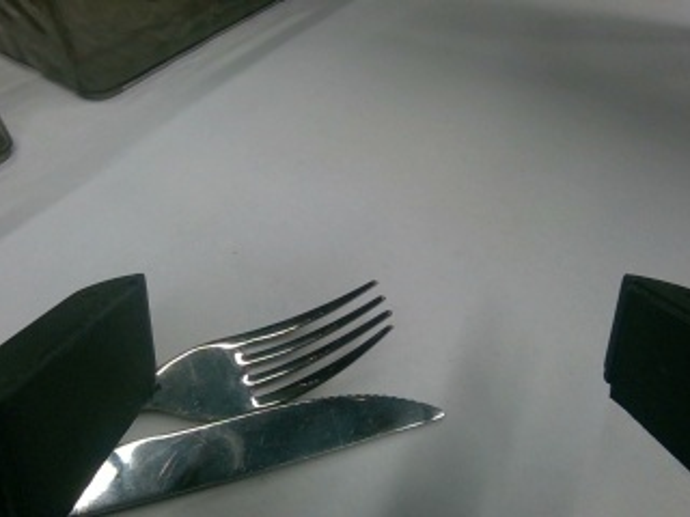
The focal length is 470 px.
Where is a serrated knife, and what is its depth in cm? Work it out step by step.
Pixel: (167, 466)
Edges: (245, 417), (259, 471)
Size in pixels = sqrt((259 - 245)^2 + (471 - 417)^2) = 56 px
Actual size ≈ 1.4 cm
Distance from the camera = focal length * actual size / size in pixels = 470 * 1.4 / 56 = 11.8 cm
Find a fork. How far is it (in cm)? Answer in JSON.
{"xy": [221, 382], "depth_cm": 12.9}
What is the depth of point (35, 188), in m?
0.168
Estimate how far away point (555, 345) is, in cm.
15.0
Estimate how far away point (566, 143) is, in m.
0.219
